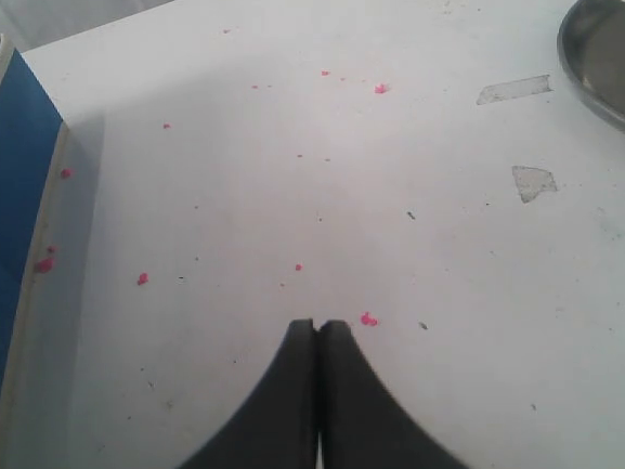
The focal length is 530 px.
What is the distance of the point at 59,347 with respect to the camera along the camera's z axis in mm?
312

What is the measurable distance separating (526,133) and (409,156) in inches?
2.96

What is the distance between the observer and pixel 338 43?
483 mm

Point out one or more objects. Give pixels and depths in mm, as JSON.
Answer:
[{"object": "blue box", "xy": [0, 198], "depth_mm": 344}]

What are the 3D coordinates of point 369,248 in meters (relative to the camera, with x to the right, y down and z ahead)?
(0.033, 0.008, 0.308)

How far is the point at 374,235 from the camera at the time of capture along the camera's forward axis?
12.39 inches

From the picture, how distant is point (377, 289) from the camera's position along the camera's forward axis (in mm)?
288

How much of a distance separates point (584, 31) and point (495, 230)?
0.20 meters

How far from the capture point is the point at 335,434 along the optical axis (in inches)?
2.99

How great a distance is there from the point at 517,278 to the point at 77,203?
1.029 ft

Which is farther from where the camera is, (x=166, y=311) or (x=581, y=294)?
(x=166, y=311)

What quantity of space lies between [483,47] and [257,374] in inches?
12.46

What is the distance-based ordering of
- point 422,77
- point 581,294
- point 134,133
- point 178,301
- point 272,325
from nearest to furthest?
point 581,294
point 272,325
point 178,301
point 422,77
point 134,133

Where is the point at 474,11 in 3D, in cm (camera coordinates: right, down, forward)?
(14.3, -19.7, 46.9)

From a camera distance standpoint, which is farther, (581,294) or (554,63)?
(554,63)

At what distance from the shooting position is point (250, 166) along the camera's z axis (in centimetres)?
38.7

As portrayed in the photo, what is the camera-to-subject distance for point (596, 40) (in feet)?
1.28

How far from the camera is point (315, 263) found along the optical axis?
1.017ft
